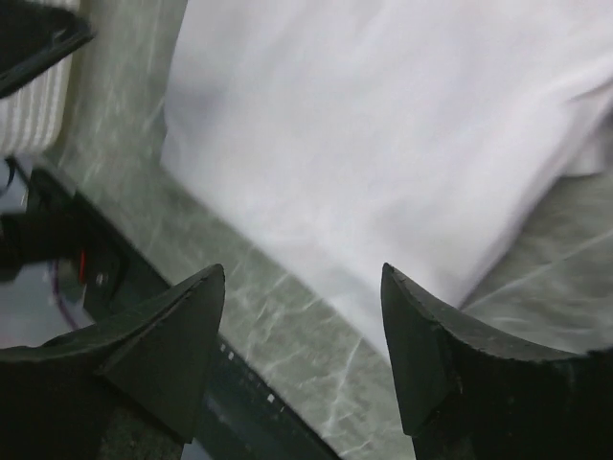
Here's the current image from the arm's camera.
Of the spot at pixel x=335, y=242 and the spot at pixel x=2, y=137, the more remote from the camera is the spot at pixel x=2, y=137.
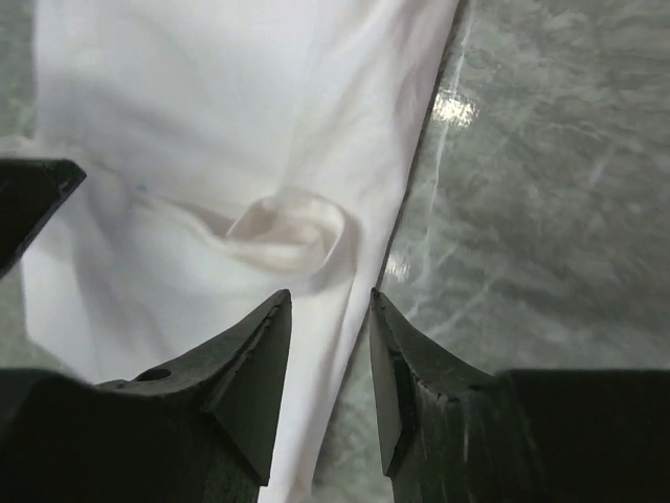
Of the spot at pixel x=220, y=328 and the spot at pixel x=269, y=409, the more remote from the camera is the spot at pixel x=220, y=328.
